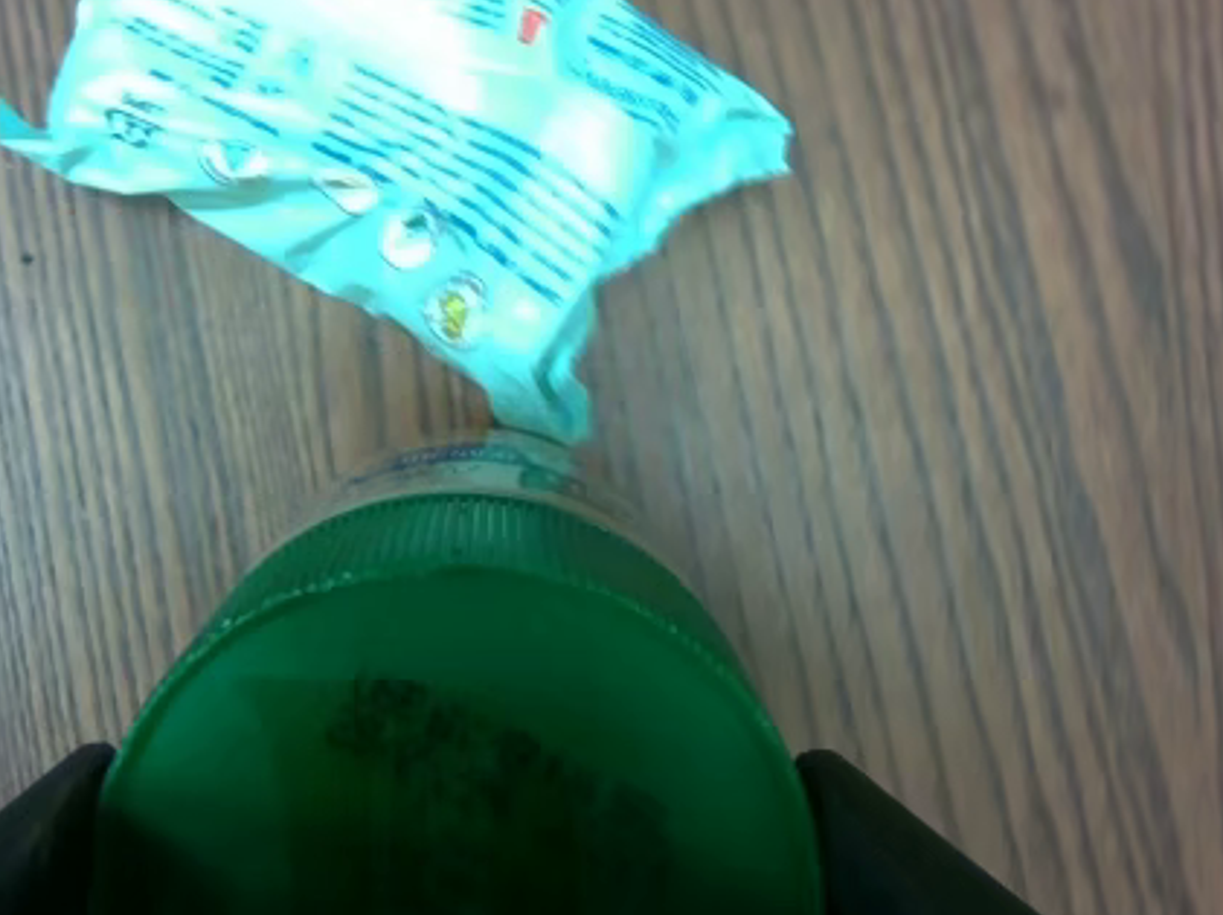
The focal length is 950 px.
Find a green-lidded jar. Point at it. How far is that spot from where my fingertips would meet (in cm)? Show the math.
Where the fingertips would meet: pixel (483, 801), depth ~ 9.5 cm
Green-lidded jar: pixel (451, 782), depth ~ 7.4 cm
Forward = object depth - fingertip depth = 7.4 - 9.5 = -2.1 cm
Right of the fingertips ~ -0.2 cm
Down from the fingertips ~ -0.9 cm
Distance = sqrt(forward**2 + right**2 + down**2) = sqrt((-2.1)**2 + (-0.2)**2 + (-0.9)**2) = 2.3 cm
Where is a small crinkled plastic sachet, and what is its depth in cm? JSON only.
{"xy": [399, 100], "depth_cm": 15.6}
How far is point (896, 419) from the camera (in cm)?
18.9
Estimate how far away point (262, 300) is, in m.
0.18
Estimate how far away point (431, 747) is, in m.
0.07
